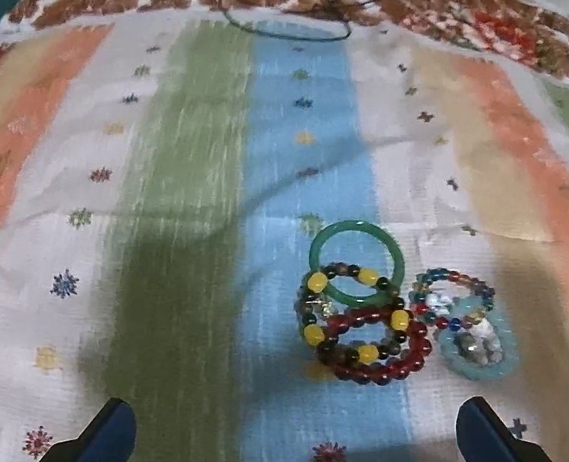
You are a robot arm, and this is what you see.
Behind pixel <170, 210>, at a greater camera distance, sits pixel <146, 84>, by 10.8 cm.
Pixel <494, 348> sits 26.4 cm from the camera.
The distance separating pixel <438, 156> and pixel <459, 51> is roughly 35.3 cm.
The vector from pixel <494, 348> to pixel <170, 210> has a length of 28.0 cm.
